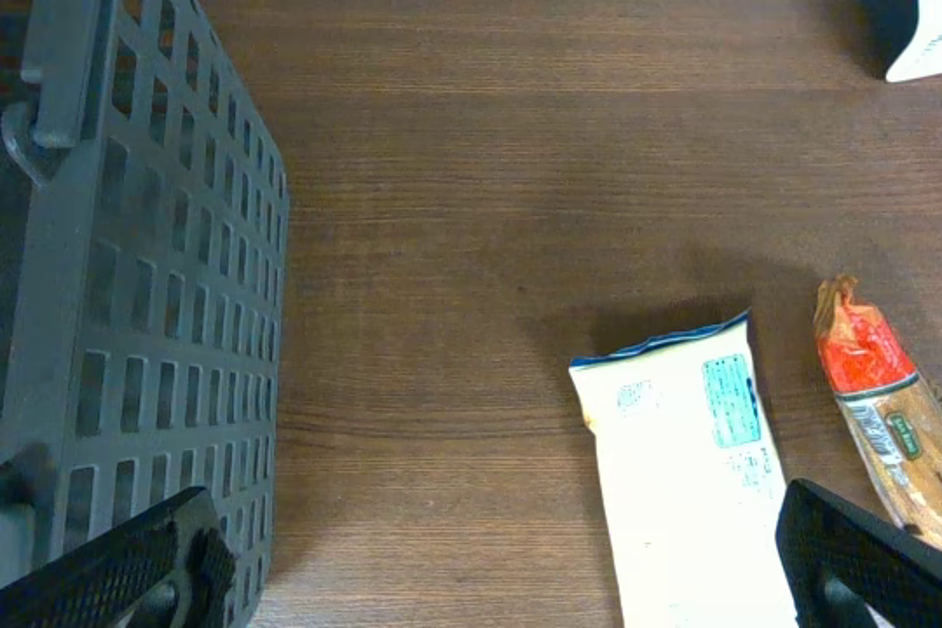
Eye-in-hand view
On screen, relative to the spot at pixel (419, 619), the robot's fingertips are higher.
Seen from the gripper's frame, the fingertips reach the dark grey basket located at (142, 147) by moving 13.7 centimeters left, 3.6 centimeters up and 14.8 centimeters forward.
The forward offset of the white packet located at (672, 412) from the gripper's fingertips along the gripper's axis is 24.3 centimeters.
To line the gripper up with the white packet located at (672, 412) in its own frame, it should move 11.3 centimeters right and 15.4 centimeters down.
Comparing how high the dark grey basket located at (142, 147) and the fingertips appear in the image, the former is higher.
